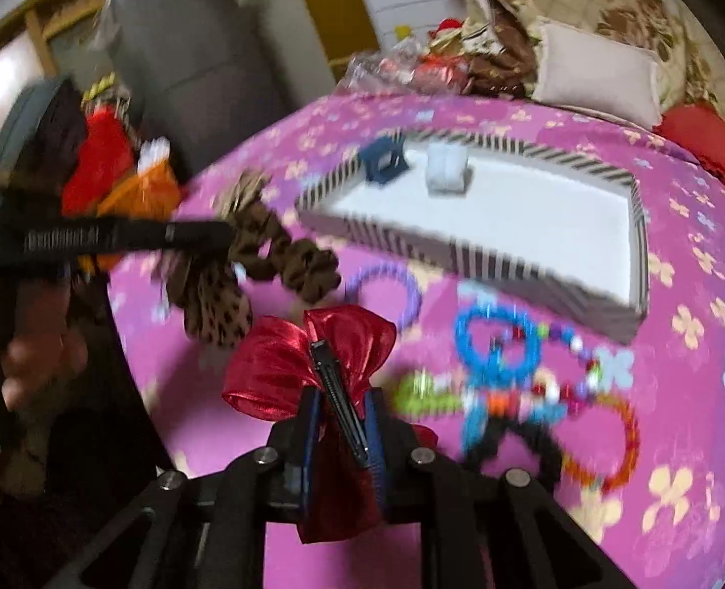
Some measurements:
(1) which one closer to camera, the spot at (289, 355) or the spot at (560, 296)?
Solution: the spot at (289, 355)
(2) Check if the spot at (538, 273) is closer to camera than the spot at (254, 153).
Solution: yes
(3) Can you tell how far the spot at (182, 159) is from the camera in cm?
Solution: roughly 115.5 centimetres
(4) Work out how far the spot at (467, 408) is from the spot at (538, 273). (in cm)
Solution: roughly 9.5 centimetres
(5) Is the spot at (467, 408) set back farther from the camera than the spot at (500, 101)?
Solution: no
